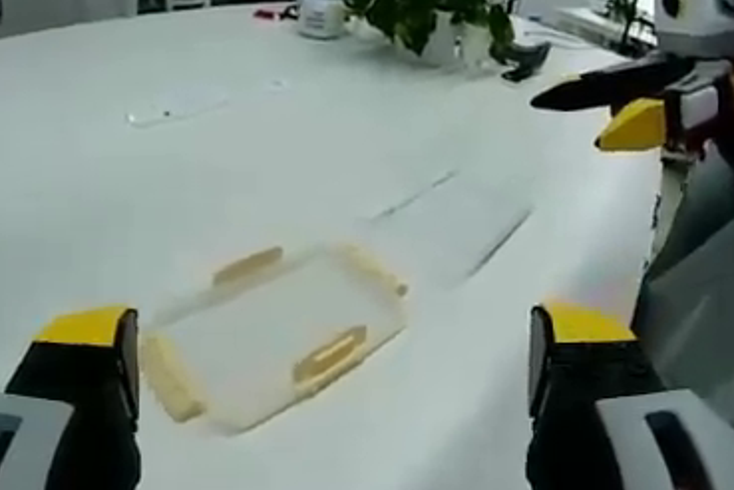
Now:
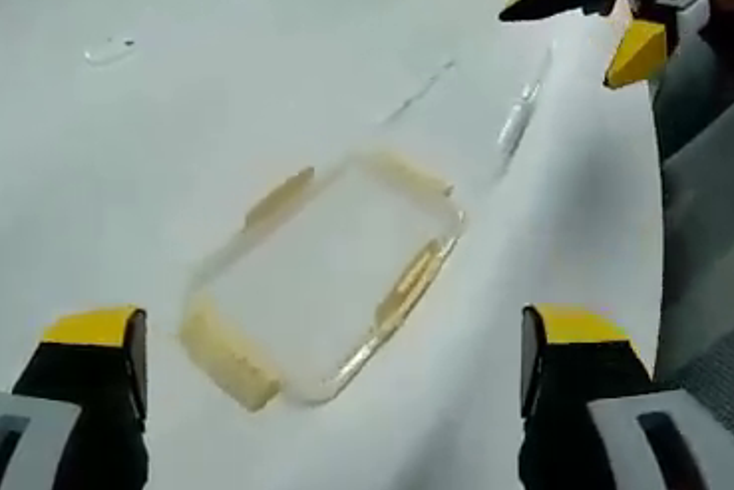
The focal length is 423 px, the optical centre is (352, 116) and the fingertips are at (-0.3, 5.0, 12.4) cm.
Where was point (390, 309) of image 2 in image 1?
[307, 373]
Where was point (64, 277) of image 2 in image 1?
[62, 288]
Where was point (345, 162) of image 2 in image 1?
[314, 252]
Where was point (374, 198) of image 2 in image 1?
[333, 286]
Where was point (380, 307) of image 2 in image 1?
[298, 368]
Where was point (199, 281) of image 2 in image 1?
[166, 320]
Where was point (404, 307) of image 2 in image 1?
[325, 376]
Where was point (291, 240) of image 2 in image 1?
[250, 304]
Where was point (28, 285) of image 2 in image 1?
[26, 288]
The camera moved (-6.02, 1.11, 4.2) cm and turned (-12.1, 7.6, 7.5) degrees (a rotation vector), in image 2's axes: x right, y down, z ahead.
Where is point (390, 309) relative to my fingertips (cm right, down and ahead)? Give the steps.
In image 1: (307, 373)
Lens distortion: large, but it has little effect on this depth
Without the rotation = (307, 373) rotated by (12.1, -7.6, -7.5) degrees = (282, 273)
Disparity in x = 282 - 390 = -108 px
Pixels from centre = 282 - 352 = -70 px
Depth = (focal length · move right - pixels from centre · move ahead) / disparity = (423 · (-6.02) - (-70) · 4.2) / (-108) = (-2546.46 - (-294)) / (-108) = -2252.46 / (-108) = 20.9 cm
Right of the camera ≈ 2.1 cm
Down from the camera ≈ 10.3 cm
Offset = (right, down, depth) - fingertips = (2.1, 10.3, 20.9) - (-0.3, 5.0, 12.4) = (2.4, 5.3, 8.5) cm
Between the fingers? no
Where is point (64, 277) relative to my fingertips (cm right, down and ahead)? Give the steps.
In image 1: (62, 288)
Lens distortion: too large to triangulate
Estimated depth ≈ 20.3 cm
Right of the camera ≈ -17.8 cm
Down from the camera ≈ 10.0 cm
Offset = (right, down, depth) - fingertips = (-17.8, 10.0, 20.3) - (-0.3, 5.0, 12.4) = (-17.5, 5.0, 7.9) cm
Between the fingers? no
